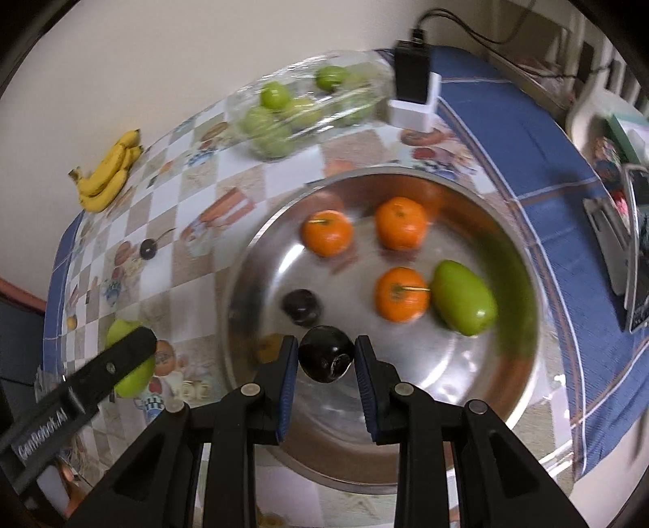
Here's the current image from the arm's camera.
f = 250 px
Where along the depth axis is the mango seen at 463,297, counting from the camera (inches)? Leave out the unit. 5
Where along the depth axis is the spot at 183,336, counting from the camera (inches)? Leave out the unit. 9
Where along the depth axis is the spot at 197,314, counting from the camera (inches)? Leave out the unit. 9
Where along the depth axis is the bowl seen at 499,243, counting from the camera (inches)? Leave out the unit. 6
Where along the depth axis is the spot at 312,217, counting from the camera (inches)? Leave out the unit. 7
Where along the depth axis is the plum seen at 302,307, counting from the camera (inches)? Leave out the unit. 7
